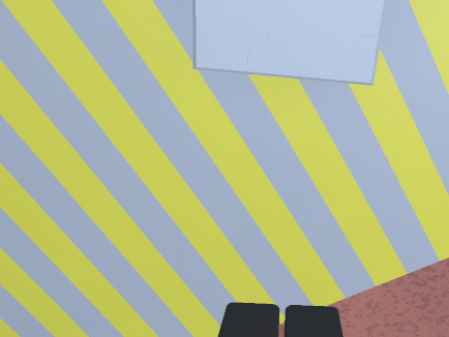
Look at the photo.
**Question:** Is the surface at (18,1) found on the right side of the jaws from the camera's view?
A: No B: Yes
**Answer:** A

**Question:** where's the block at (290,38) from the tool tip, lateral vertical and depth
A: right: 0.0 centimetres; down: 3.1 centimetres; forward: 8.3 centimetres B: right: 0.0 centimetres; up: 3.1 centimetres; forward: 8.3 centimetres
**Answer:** B

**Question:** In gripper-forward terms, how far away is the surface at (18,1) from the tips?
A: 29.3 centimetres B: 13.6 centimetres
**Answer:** B

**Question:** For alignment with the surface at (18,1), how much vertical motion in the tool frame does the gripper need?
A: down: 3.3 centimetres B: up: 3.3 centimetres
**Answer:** B

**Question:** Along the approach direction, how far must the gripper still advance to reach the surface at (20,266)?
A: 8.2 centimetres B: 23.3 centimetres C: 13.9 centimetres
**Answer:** C

